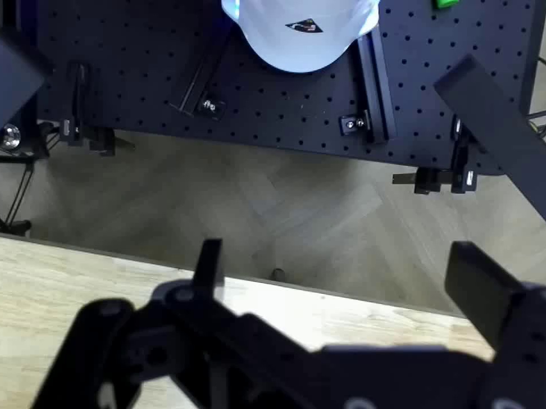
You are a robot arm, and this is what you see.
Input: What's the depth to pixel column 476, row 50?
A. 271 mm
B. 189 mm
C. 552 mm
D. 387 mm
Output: C
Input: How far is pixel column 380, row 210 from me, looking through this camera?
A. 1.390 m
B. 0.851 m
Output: A
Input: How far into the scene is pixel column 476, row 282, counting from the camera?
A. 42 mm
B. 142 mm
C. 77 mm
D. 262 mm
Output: B
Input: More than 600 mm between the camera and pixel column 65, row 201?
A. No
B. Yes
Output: B
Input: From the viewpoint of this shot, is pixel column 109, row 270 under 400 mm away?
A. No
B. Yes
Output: A
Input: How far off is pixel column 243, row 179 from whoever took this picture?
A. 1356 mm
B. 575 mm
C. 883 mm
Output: A
